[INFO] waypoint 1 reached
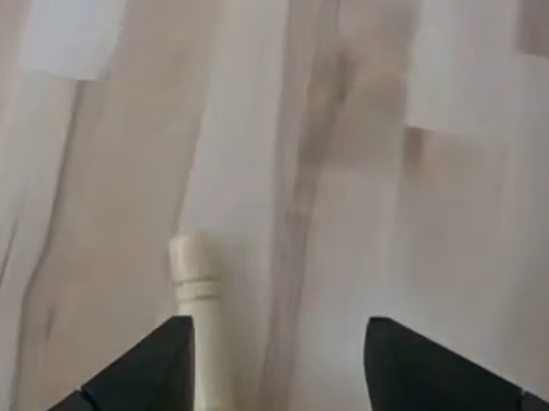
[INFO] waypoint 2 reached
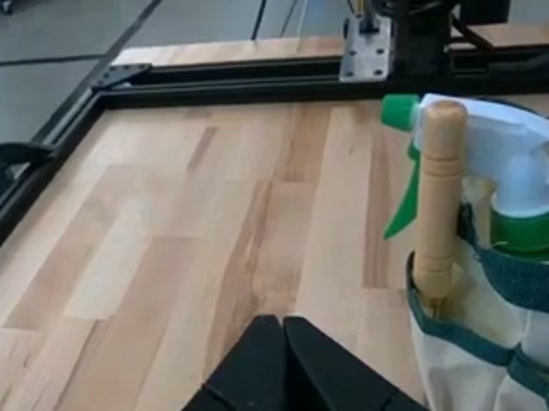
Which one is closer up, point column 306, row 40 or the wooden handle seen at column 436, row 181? the wooden handle seen at column 436, row 181
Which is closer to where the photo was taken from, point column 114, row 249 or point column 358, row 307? point column 358, row 307
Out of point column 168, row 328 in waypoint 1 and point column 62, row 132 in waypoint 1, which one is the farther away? point column 62, row 132 in waypoint 1
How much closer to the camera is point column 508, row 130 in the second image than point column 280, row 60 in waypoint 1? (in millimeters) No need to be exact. 35 mm
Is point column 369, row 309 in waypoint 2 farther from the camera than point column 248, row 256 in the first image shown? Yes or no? yes
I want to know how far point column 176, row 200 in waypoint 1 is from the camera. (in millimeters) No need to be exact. 247 mm
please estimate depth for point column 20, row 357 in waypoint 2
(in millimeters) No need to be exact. 395 mm
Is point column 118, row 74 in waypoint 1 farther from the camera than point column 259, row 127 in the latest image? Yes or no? no
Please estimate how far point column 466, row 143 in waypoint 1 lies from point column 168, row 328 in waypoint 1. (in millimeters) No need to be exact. 198 mm
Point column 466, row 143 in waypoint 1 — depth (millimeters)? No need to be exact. 261 mm
